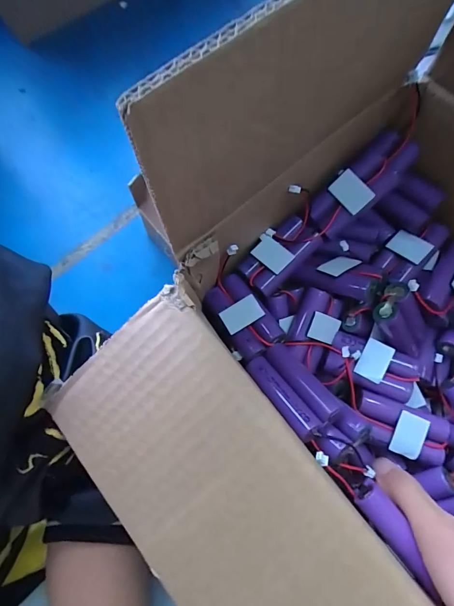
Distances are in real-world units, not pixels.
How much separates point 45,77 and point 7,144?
0.970 feet

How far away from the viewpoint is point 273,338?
25.7cm

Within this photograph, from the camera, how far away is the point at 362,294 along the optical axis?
263 millimetres

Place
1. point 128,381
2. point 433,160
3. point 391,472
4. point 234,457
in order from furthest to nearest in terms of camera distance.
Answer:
point 433,160, point 391,472, point 128,381, point 234,457

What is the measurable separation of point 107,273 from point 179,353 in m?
1.065

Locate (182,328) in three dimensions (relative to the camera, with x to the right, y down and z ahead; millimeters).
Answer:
(-25, 15, 197)

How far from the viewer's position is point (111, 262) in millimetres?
1179

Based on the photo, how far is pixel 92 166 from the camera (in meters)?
1.365

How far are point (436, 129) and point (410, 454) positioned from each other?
23.1 centimetres

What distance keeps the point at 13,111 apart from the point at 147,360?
5.104 ft

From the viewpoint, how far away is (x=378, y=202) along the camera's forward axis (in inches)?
10.95

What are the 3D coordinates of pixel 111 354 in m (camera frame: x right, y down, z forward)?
(-0.069, 0.031, 0.209)

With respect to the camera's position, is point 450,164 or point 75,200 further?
point 75,200

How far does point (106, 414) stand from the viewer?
0.204 metres

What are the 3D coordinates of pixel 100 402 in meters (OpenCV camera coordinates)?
(-0.075, 0.059, 0.206)

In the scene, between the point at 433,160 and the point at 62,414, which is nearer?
the point at 62,414

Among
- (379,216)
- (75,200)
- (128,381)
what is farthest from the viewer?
(75,200)

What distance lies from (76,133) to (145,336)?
1474 millimetres

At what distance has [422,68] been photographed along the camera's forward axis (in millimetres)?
235

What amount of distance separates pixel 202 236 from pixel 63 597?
25.9cm

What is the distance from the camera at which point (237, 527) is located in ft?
0.585

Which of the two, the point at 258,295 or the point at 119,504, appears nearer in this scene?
the point at 119,504

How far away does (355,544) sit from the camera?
16.4 centimetres
